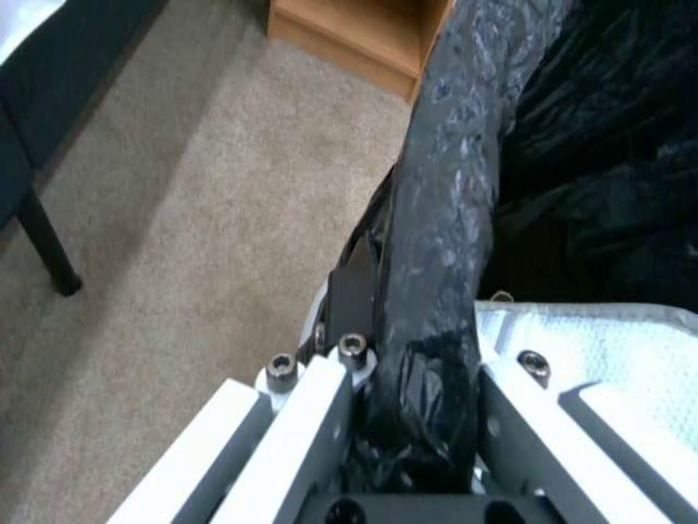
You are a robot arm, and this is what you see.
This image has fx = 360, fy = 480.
Q1. Say whether the surface at (199, 304) sits closer to the lens than the surface at (353, 41) does. Write 1 for yes and 0 for no.
A1. 1

Q2. The surface at (548, 412): less than 20 centimetres from camera? Write 1 for yes and 0 for no.
A2. 1

Q3. Which object lies further away from the lens, the surface at (66, 438) or the surface at (379, 118)?
A3. surface at (379, 118)

Q4. camera to the surface at (289, 225) distance pls
In centimetres, please. Number only.
A4. 65.9

Q5. Any idea how far the surface at (413, 38) is from the surface at (66, 438) (centimetres)? Number only.
A5. 94.3

Q6. From this vantage point, how far off is the surface at (413, 38) (centimetres)? Number only.
A6. 93.8

Q7. Please compute the straight-line distance between the surface at (289, 225) and the surface at (548, 412). In centimetres, please. Number only.
A7. 61.0

Q8. How far is the surface at (353, 41) from the surface at (379, 118) (centimetres)? Number only.
A8. 15.1

